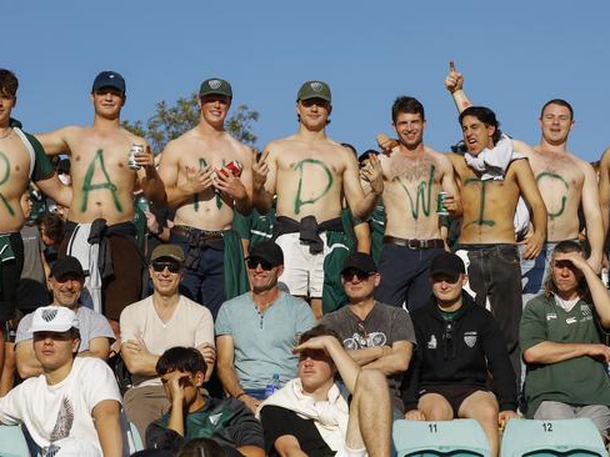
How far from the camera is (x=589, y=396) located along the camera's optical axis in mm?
9460

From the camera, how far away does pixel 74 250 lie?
1076 centimetres

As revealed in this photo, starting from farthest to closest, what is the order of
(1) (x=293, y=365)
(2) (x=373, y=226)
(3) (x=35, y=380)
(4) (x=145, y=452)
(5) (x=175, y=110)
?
1. (5) (x=175, y=110)
2. (2) (x=373, y=226)
3. (1) (x=293, y=365)
4. (3) (x=35, y=380)
5. (4) (x=145, y=452)

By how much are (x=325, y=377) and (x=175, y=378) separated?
0.93 meters

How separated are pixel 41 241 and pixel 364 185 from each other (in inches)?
110

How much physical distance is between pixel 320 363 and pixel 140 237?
124 inches

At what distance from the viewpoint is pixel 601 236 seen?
1166 centimetres

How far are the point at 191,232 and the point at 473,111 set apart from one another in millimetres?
2419

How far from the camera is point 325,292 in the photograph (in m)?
11.3

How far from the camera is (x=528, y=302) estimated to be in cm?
994

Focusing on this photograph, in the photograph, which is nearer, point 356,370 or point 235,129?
point 356,370

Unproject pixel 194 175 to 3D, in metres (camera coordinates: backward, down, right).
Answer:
(-11.25, -0.42, -0.87)

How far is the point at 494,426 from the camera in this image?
356 inches

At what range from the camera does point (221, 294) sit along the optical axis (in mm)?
11170

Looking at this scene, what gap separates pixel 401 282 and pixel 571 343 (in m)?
1.97

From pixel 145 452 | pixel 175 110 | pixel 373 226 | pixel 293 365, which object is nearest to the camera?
pixel 145 452

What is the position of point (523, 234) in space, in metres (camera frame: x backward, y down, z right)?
(-11.72, 0.05, 1.79)

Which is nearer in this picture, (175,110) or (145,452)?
(145,452)

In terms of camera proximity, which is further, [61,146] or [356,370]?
[61,146]

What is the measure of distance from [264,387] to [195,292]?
4.66 ft

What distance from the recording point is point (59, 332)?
8.07 meters

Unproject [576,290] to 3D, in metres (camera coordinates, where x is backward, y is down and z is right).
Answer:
(-9.92, 0.43, 1.89)

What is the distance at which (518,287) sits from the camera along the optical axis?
11076mm
